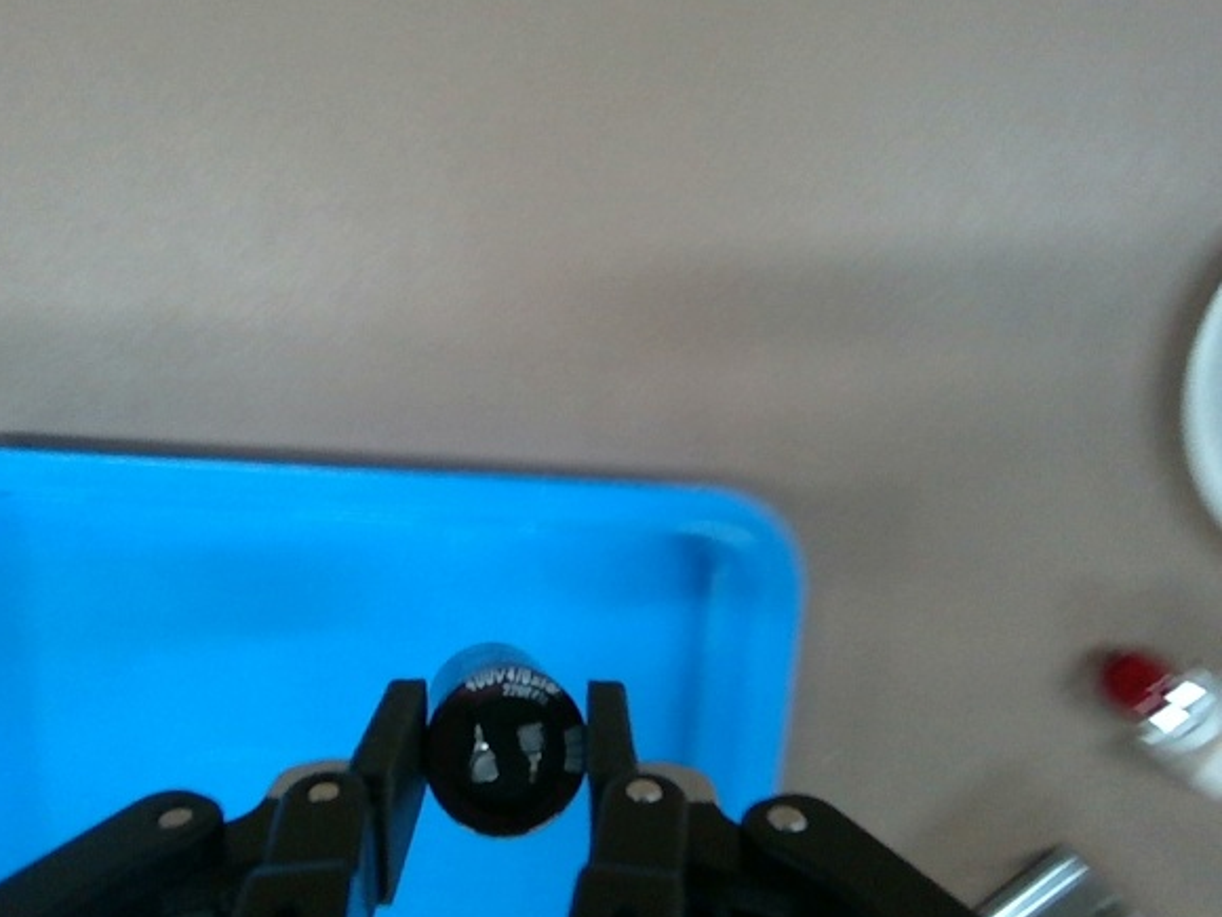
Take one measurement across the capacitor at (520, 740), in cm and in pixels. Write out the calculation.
Physical size ≈ 2.8 cm
Opposite edges: (426, 740), (584, 740)
Size in the image = 584 - 426 = 158 px
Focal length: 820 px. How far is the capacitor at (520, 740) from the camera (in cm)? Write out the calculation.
Depth = focal length · physical size / size in the image = 820 · 2.8 / 158 = 14.5 cm
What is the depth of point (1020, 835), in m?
0.33
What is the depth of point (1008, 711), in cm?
32.3
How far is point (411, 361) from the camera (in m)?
0.29
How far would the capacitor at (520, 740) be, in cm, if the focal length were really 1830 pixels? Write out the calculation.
Depth = focal length · physical size / size in the image = 1830 · 2.8 / 158 = 32.4 cm
